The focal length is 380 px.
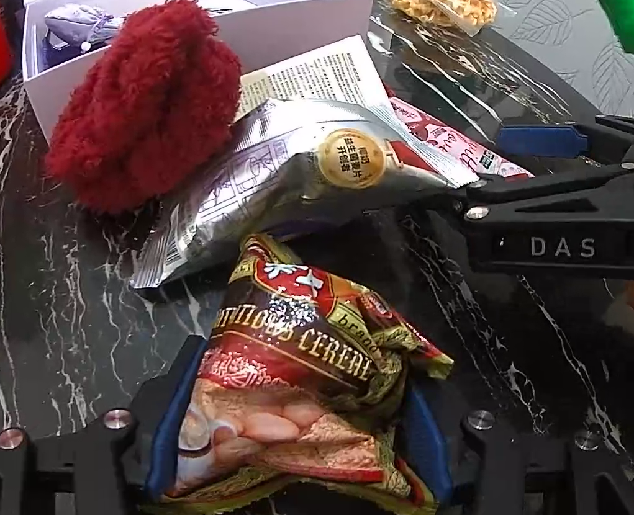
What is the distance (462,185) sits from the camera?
12.6 cm

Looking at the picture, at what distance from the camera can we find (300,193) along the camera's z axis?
124mm

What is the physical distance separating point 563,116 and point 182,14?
0.306m

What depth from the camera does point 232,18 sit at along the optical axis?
0.172 metres

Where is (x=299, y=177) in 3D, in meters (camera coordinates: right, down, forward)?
(-0.005, -0.026, 0.120)

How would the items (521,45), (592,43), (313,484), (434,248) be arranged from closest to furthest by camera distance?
1. (313,484)
2. (434,248)
3. (592,43)
4. (521,45)

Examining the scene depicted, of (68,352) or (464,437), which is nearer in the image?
(464,437)

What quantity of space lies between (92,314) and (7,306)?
46 millimetres

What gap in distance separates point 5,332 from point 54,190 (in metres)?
0.082

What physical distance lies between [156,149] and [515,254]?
0.393 feet

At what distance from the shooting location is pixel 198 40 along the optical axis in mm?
99

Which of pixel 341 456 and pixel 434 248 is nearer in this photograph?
pixel 341 456

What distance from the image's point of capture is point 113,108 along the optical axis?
0.323 ft

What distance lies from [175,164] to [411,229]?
0.104 metres

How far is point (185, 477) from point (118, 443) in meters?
0.017

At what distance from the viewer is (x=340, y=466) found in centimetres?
7.4

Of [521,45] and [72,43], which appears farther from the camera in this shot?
[521,45]

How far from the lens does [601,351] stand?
0.455ft

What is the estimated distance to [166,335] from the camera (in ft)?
0.422

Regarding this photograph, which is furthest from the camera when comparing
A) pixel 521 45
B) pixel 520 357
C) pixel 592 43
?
pixel 521 45

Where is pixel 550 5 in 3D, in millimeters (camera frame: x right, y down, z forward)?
(416, -430, 461)

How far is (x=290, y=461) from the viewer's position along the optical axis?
2.93 inches

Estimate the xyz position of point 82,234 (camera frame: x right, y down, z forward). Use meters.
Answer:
(-0.106, -0.010, 0.149)
